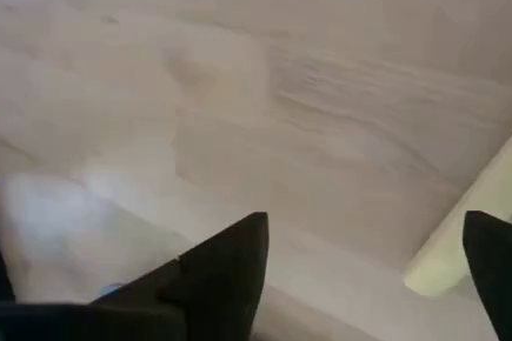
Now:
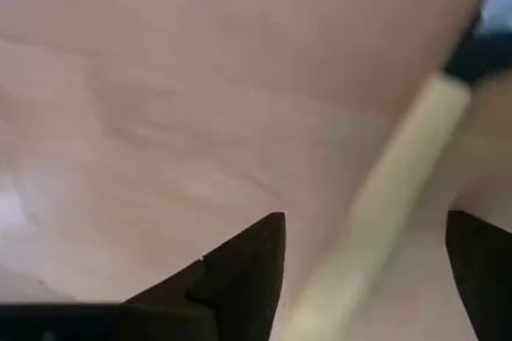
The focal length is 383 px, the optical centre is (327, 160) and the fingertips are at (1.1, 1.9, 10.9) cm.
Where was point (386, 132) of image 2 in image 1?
out of view
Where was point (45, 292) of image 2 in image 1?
[177, 243]
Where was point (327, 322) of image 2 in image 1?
[456, 268]
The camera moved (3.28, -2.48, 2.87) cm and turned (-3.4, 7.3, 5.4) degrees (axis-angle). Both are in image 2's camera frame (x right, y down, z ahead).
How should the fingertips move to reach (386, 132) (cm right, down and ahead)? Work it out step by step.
Same point in image 1: out of view, so can't triangulate
Estimated depth ≈ 10.6 cm
Right of the camera = (x − centre x) × depth / focal length = (386 − 327) × 10.6 / 383 = 1.6 cm
Down from the camera = (y − centre y) × depth / focal length = (132 − 160) × 10.6 / 383 = -0.8 cm
Offset = (right, down, depth) − fingertips = (1.6, -0.8, 10.6) − (1.1, 1.9, 10.9) = (0.5, -2.7, -0.3) cm
Would the fingertips close on that exact spot? no
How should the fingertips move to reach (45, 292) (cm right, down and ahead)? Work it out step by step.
Same point in image 1: (177, 243)
Lens distortion: small
Corrected for the turn = (177, 243) rotated by (3.4, -7.3, -5.4) degrees = (128, 240)
Disparity in x = 128 − 45 = 83 px
Pixels from centre = 128 − 327 = -199 px
Depth = (focal length × move right − pixels from centre × move ahead) / disparity = (383 × 3.28 − (-199) × 2.87) / 83 = (1256.24 − (-571.13)) / 83 = 1827.37 / 83 = 22.0 cm
Right of the camera ≈ -16.5 cm
Down from the camera ≈ 7.7 cm
Offset = (right, down, depth) − fingertips = (-16.5, 7.7, 22.0) − (1.1, 1.9, 10.9) = (-17.6, 5.8, 11.1) cm
Would the fingertips close on that exact spot? no
